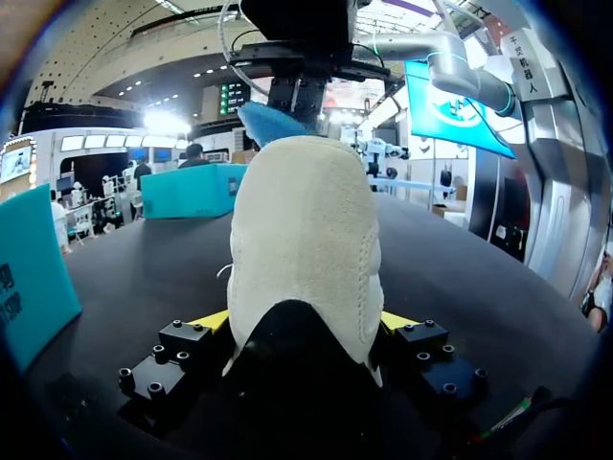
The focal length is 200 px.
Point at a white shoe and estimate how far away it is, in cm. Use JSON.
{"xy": [305, 227], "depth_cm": 7.3}
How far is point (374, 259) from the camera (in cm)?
7.7
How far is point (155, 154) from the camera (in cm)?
439.8
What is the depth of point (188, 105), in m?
4.563
